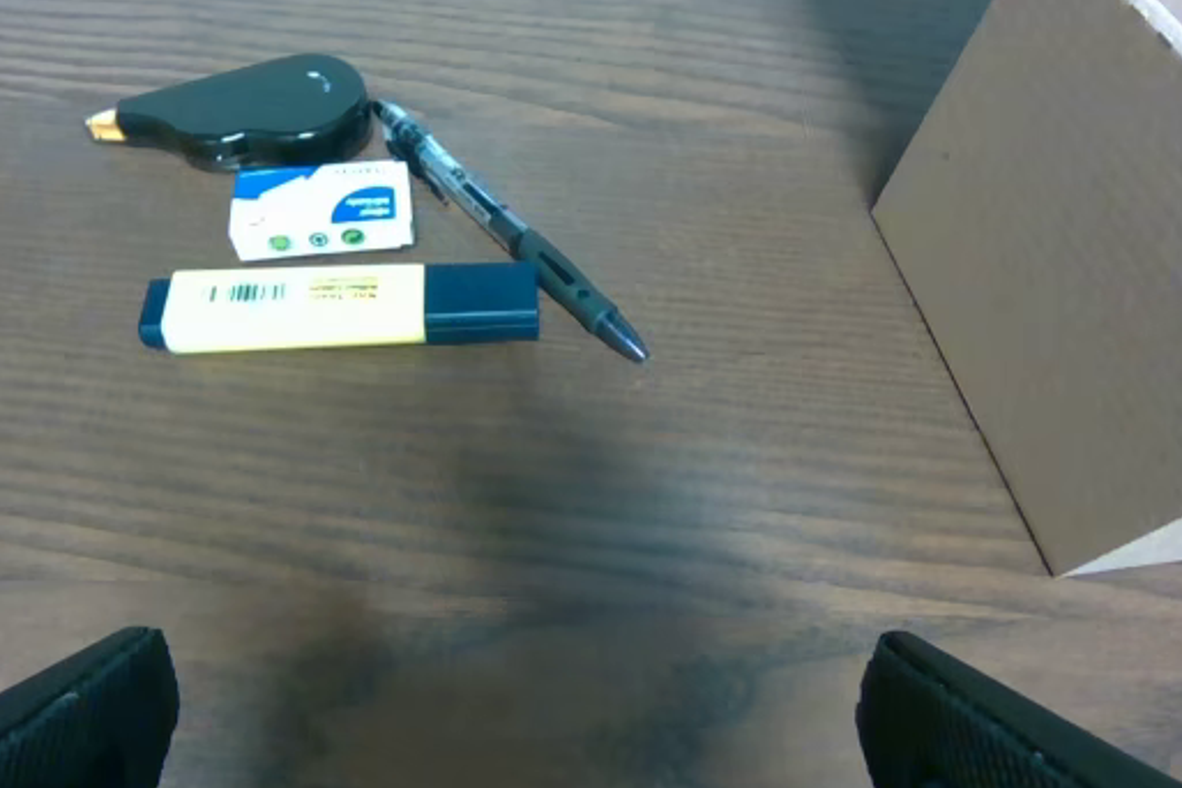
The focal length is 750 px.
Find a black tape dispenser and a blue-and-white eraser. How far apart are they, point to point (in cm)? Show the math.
Black tape dispenser: pixel (273, 114), depth ≈ 25.3 cm
Blue-and-white eraser: pixel (309, 210), depth ≈ 23.3 cm
Offset across the image ≈ 4.3 cm
Depth offset = 25.3 - 23.3 = 2.0 cm
Distance = √(offset across the image² + depth offset²) = √(4.3² + 2.0²) = 4.7 cm
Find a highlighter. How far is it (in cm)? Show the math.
Position in the image: (259, 309)
Opposite edges: (140, 313), (534, 300)
Size in pixels = √((534 - 140)² + (313 - 300)²) = 394 px
Actual size ≈ 11.4 cm
Depth = focal length × actual size / size in pixels = 750 × 11.4 / 394 = 21.7 cm
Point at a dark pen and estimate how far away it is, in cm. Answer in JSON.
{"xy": [418, 148], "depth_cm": 25.9}
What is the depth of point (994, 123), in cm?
19.6
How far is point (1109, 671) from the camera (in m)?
0.183
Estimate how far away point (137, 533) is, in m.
0.195
